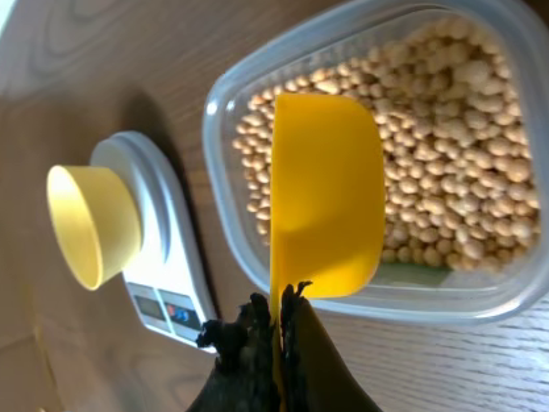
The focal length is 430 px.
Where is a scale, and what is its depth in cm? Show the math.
Location: (163, 277)
Opposite edges: (123, 131), (183, 343)
Size in the image = √((183 − 123)² + (343 − 131)²) = 220 px
Real size ≈ 22.2 cm
Depth = focal length × real size / size in the image = 430 × 22.2 / 220 = 43.4 cm
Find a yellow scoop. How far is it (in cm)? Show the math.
Location: (327, 171)
Opposite edges: (326, 297), (328, 97)
Size in the image = √((328 − 326)² + (297 − 97)²) = 200 px
Real size ≈ 5.6 cm
Depth = focal length × real size / size in the image = 430 × 5.6 / 200 = 12.0 cm
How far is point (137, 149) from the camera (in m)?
0.39
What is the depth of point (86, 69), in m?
0.49
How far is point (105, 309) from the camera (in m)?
0.64
